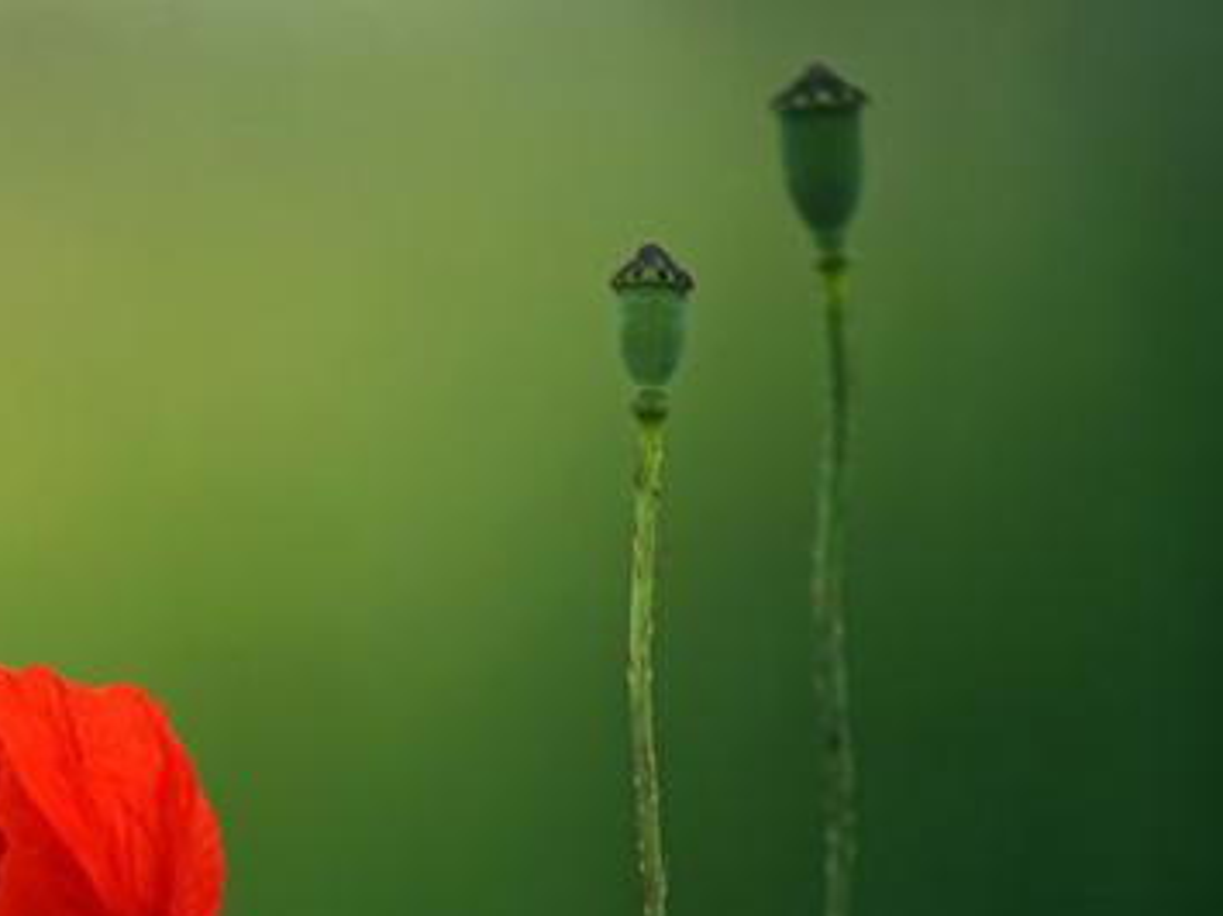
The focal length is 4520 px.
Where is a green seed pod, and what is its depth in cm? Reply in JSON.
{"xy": [825, 149], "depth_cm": 39.1}
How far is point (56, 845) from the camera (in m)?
0.46
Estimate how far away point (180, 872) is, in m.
0.45
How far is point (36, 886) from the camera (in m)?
0.45
